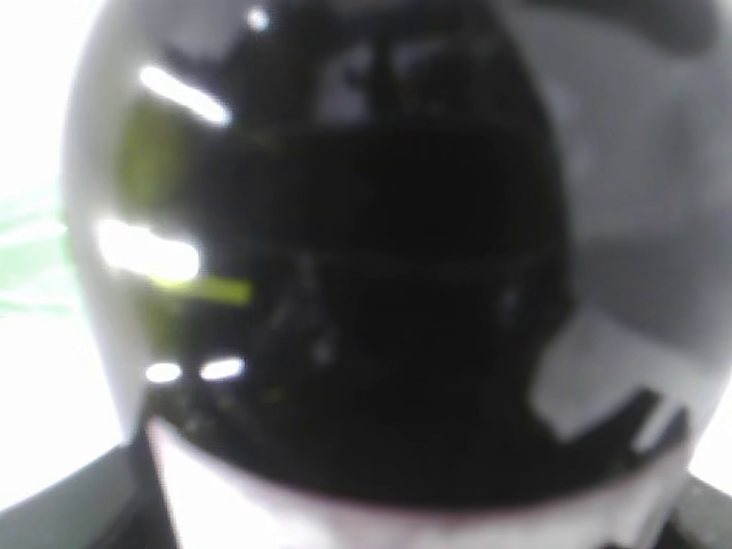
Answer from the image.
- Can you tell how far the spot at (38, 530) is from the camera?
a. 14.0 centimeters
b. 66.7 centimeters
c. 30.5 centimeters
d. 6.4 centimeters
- d
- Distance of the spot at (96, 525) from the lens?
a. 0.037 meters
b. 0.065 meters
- b
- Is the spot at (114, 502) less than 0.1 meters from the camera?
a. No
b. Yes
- b
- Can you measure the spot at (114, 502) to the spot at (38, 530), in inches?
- 0.3 inches
